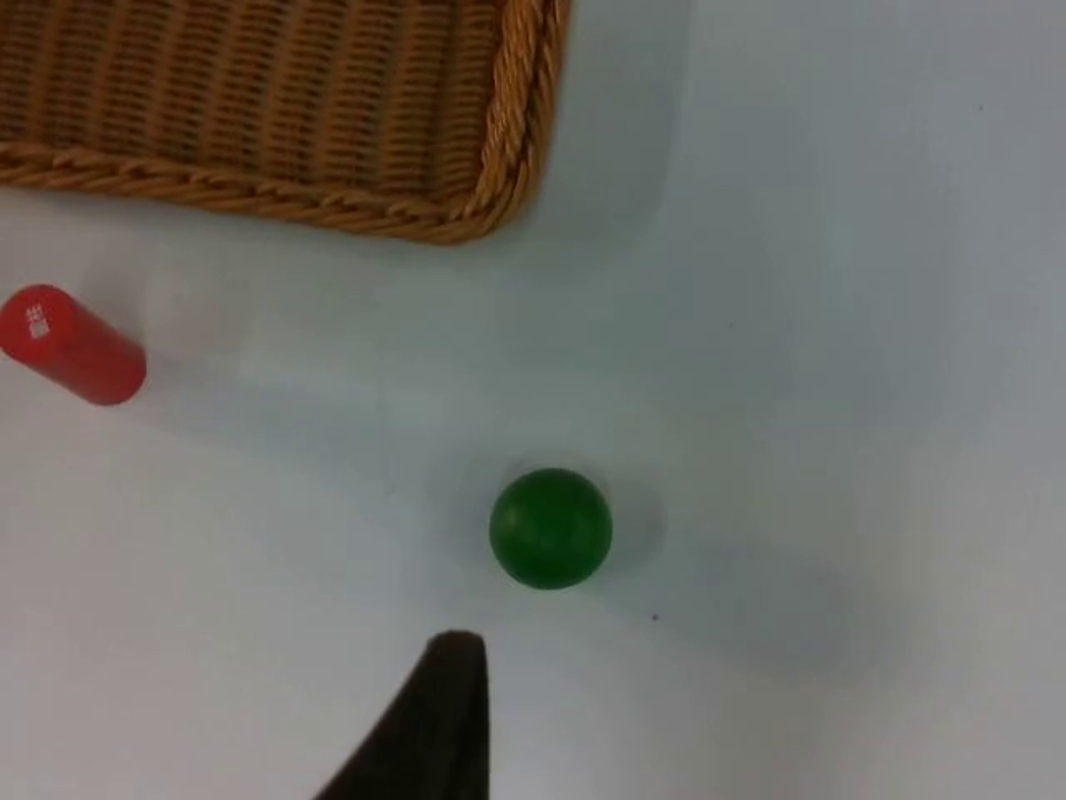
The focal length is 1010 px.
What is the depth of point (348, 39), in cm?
43.5
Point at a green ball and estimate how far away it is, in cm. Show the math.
Position in the image: (553, 530)
Edges: (488, 529), (612, 529)
Apparent size = 612 - 488 = 124 px
Actual size ≈ 4.4 cm
Distance = focal length * actual size / apparent size = 1010 * 4.4 / 124 = 35.8 cm
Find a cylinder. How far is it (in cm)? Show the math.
Position in the image: (72, 345)
Edges: (51, 381), (91, 311)
Apparent size = sqrt((91 - 51)^2 + (381 - 311)^2) = 81 px
Actual size ≈ 2.8 cm
Distance = focal length * actual size / apparent size = 1010 * 2.8 / 81 = 34.9 cm
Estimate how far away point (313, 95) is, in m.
0.426
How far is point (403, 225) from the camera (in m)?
0.378
